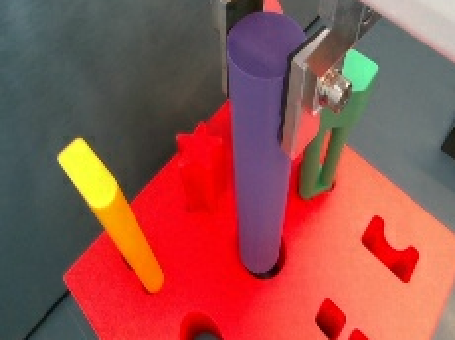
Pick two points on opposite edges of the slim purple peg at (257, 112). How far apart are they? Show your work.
True size ≈ 14.1 cm
Endpoints: (242, 260), (268, 12)
Size in the image = sqrt((268 - 242)^2 + (260 - 12)^2) = 249 px
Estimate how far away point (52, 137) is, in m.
0.269
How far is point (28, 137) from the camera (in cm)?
25.9
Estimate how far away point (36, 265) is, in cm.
26.6
